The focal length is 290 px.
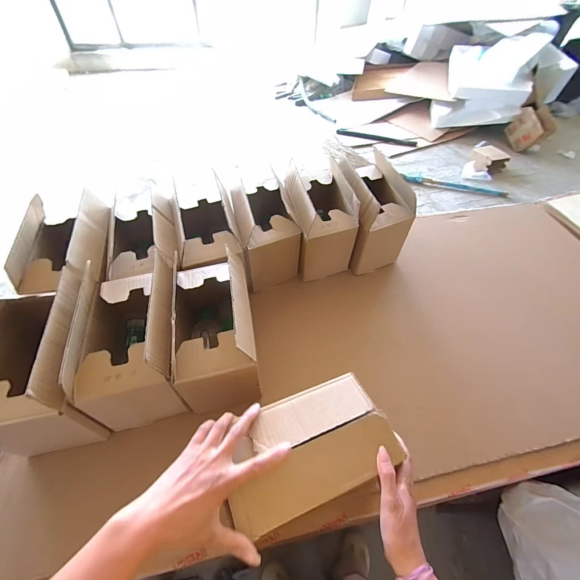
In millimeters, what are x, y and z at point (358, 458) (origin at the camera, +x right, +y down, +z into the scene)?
(89, 220, 379)

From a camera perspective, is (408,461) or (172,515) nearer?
(172,515)

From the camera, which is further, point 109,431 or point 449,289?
point 449,289

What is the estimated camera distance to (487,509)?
103.6 centimetres

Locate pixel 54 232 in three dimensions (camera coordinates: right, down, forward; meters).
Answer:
(-0.513, -0.125, 0.635)

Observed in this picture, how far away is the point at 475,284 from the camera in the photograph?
94.8cm

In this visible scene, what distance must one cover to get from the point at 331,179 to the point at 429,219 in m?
0.411

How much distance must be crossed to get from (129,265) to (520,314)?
3.377 feet

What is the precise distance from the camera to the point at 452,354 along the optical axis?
2.618 ft

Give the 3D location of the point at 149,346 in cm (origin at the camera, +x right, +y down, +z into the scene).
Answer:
(-19.9, 8.1, 41.4)

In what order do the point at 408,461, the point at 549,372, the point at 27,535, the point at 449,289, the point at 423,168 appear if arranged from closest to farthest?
1. the point at 408,461
2. the point at 27,535
3. the point at 549,372
4. the point at 449,289
5. the point at 423,168

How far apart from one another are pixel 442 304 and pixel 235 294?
75.3 centimetres

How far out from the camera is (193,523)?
300mm

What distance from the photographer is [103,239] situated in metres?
0.601

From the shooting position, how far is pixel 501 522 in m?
0.763

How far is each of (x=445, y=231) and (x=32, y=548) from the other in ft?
3.939

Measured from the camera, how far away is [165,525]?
28.9 cm

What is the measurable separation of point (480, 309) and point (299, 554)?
1012mm

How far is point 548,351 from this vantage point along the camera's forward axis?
2.515 ft

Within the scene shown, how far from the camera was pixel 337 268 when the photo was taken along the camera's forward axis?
30.44 inches

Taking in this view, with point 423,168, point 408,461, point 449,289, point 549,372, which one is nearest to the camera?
point 408,461

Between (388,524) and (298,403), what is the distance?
0.165m

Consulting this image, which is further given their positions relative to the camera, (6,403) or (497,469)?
(497,469)
